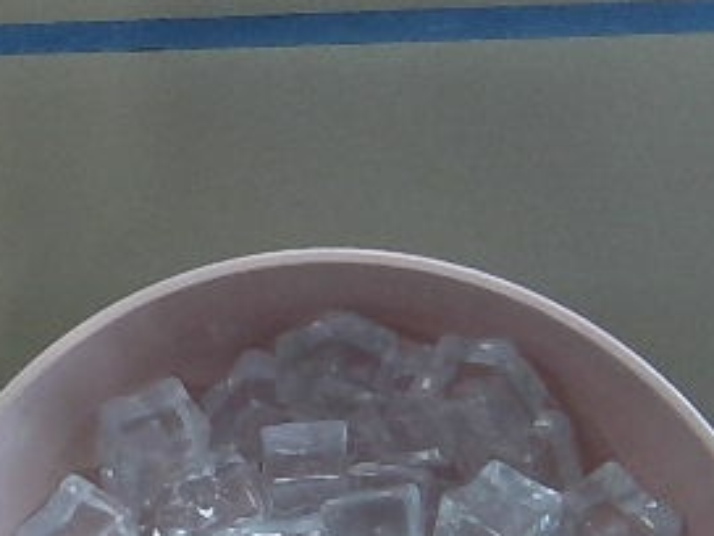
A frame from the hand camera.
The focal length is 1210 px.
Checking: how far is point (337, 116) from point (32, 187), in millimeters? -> 97 millimeters
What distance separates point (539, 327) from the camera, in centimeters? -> 28.0 centimeters
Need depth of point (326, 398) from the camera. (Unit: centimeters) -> 31.6 centimeters
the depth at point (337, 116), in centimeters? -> 37.8 centimeters
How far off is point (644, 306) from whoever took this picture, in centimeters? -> 37.0 centimeters
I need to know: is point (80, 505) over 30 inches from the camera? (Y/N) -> N
